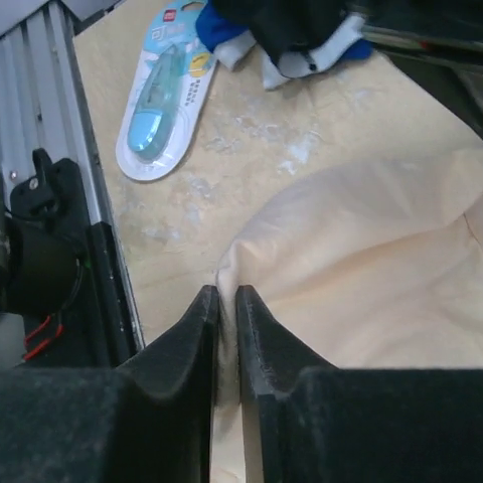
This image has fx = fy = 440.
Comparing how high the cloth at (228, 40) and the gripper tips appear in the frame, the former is higher.
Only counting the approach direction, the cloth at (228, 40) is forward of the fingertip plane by 235 mm.
